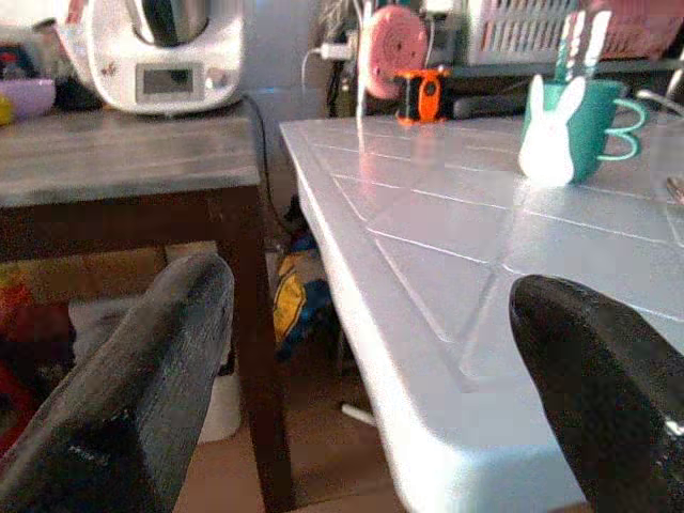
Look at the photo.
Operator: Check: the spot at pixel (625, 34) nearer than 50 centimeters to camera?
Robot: No.
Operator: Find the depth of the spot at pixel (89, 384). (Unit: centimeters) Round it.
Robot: 6 centimeters.
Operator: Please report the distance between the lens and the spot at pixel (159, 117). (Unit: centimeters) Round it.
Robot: 82 centimeters.
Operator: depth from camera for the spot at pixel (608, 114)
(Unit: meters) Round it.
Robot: 0.38 meters.
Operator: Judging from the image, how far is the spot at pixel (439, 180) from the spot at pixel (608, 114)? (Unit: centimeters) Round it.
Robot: 16 centimeters.
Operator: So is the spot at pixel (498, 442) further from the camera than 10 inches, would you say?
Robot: No.
